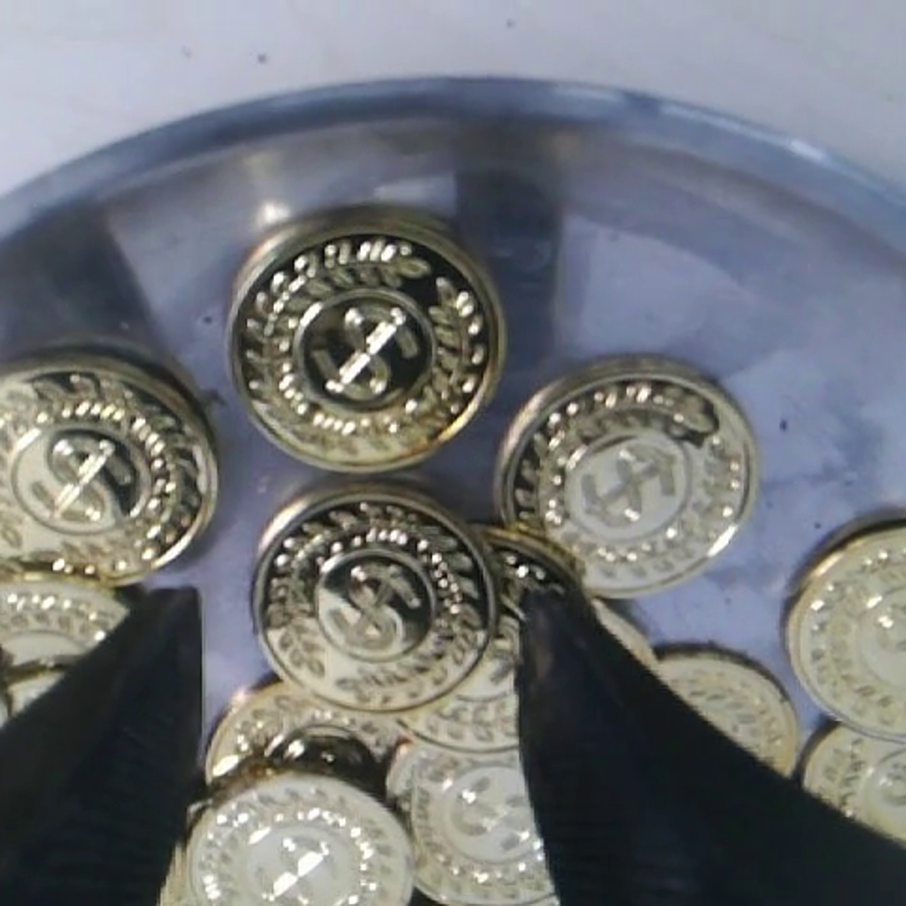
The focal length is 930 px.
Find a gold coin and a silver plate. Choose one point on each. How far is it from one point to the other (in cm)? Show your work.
Gold coin: at (369, 325), depth ~ 11.5 cm
Silver plate: at (637, 225), depth ~ 11.3 cm
Offset across the image ~ 3.4 cm
Depth offset = 11.5 - 11.3 = 0.2 cm
Total distance = sqrt(offset across the image**2 + depth offset**2) = sqrt(3.4**2 + 0.2**2) = 3.4 cm
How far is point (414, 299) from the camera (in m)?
0.11
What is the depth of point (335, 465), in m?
0.12
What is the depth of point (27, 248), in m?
0.11
